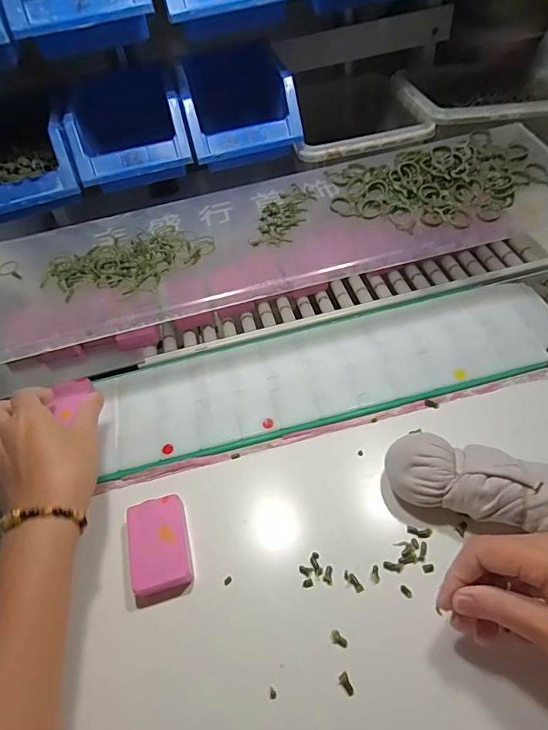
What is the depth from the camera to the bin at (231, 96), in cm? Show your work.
Edge pixels: (229, 47), (254, 159)
Physical size across the view ≈ 14.2 cm
Size in pixels = √((254 − 229)² + (159 − 47)²) = 115 px
Focal length ≈ 440 px
Distance from the camera = focal length × physical size ÷ size in pixels = 440 × 14.2 ÷ 115 = 54.3 cm
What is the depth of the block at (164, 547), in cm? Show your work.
Edge pixels: (150, 499), (164, 593)
Physical size across the view ≈ 7.6 cm
Size in pixels = √((164 − 150)² + (593 − 499)²) = 95 px
Distance from the camera = focal length × physical size ÷ size in pixels = 440 × 7.6 ÷ 95 = 35.2 cm
